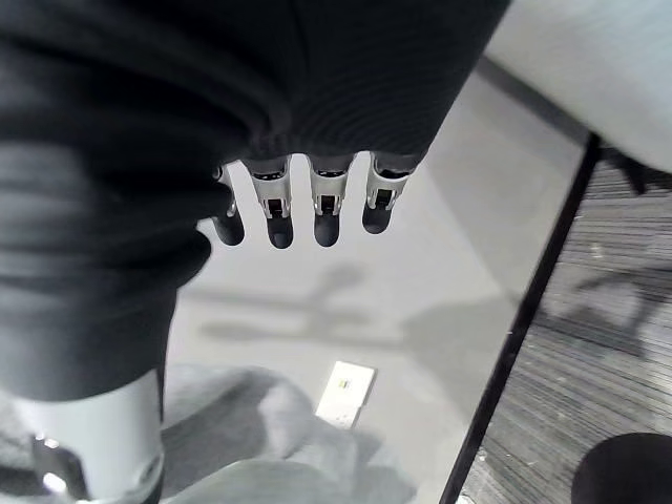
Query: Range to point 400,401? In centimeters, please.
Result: That's 71.2 cm.
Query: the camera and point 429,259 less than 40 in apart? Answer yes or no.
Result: yes
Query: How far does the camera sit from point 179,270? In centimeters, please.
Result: 7.1 cm or so.
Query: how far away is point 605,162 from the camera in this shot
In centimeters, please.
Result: It's 65.3 cm away.
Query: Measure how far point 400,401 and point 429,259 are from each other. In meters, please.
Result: Looks like 0.316 m.
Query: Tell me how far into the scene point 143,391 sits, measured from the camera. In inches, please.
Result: The depth is 3.3 in.
